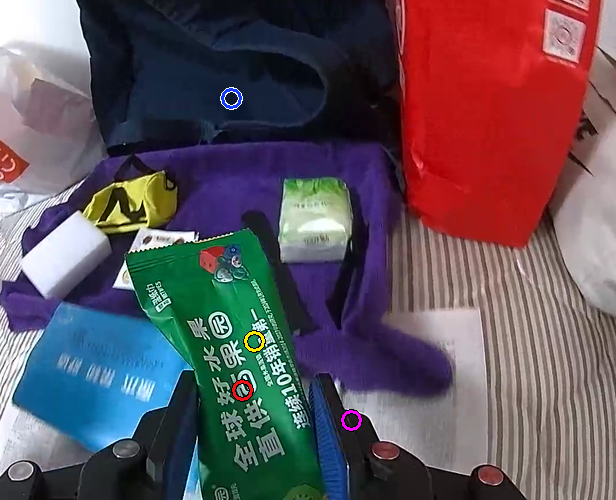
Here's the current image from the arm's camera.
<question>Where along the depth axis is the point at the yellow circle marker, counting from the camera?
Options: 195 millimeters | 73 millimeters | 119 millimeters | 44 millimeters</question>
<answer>119 millimeters</answer>
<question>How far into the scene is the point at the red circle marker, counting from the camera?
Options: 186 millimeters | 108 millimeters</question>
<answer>108 millimeters</answer>
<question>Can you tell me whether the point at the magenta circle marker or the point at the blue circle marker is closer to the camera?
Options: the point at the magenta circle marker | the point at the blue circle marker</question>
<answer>the point at the magenta circle marker</answer>
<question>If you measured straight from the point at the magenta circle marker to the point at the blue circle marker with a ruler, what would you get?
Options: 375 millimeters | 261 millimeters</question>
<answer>375 millimeters</answer>
